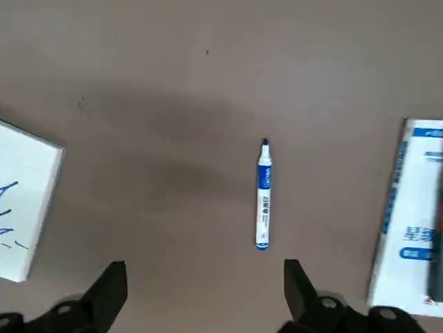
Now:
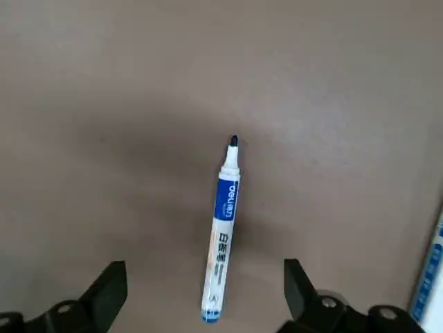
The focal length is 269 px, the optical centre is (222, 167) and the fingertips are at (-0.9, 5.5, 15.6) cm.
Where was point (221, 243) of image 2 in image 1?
[265, 202]
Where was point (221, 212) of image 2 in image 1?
[262, 184]
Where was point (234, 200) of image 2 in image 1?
[270, 176]
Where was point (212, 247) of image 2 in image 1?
[259, 206]
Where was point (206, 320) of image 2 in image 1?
[258, 248]
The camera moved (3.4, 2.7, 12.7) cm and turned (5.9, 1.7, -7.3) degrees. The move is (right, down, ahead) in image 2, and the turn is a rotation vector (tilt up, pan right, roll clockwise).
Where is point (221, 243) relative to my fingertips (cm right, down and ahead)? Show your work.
In image 1: (265, 202)
Lens distortion: small
Corrected for the turn = (265, 202) rotated by (-5.9, -1.7, 7.3) degrees = (251, 235)
Disparity in x = 251 - 221 = 30 px
Pixels from centre = 251 - 222 = 29 px
Depth = (focal length * move right - pixels from centre * move ahead) / disparity = (269 * 3.4 - 29 * 12.7) / 30 = (914.6 - 368.3) / 30 = 546.3 / 30 = 18.2 cm
Right of the camera = (x - centre x) * depth / focal length = (221 - 222) * 18.2 / 269 = -0.1 cm
Down from the camera = (y - centre y) * depth / focal length = (243 - 167) * 18.2 / 269 = 5.1 cm
From the fingertips = (right, down, depth) - fingertips = (-0.1, 5.1, 18.2) - (-0.9, 5.5, 15.6) = (0.8, -0.4, 2.6) cm
If I closed now, would that point be between the fingertips? no
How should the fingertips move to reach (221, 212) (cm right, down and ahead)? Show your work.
In image 1: (262, 184)
Lens distortion: small
Corrected for the turn = (262, 184) rotated by (-5.9, -1.7, 7.3) degrees = (250, 216)
Disparity in x = 250 - 221 = 29 px
Pixels from centre = 250 - 222 = 28 px
Depth = (focal length * move right - pixels from centre * move ahead) / disparity = (269 * 3.4 - 28 * 12.7) / 29 = (914.6 - 355.6) / 29 = 559 / 29 = 19.3 cm
Right of the camera = (x - centre x) * depth / focal length = (221 - 222) * 19.3 / 269 = -0.1 cm
Down from the camera = (y - centre y) * depth / focal length = (212 - 167) * 19.3 / 269 = 3.2 cm
From the fingertips = (right, down, depth) - fingertips = (-0.1, 3.2, 19.3) - (-0.9, 5.5, 15.6) = (0.8, -2.3, 3.7) cm
If I closed now, would that point be between the fingertips? no
